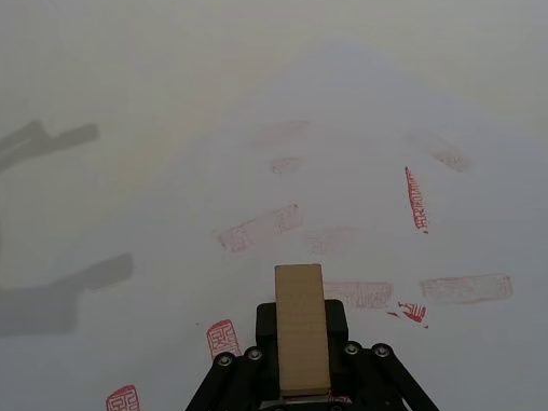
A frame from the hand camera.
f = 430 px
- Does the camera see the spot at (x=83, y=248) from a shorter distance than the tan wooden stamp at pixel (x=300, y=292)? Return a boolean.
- False
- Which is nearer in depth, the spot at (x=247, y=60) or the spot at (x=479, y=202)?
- The spot at (x=479, y=202).
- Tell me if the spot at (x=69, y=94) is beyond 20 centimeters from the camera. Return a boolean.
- True
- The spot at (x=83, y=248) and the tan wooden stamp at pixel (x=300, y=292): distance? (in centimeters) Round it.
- Approx. 10 centimeters.
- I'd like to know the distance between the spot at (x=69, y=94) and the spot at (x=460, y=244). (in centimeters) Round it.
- Approx. 22 centimeters.
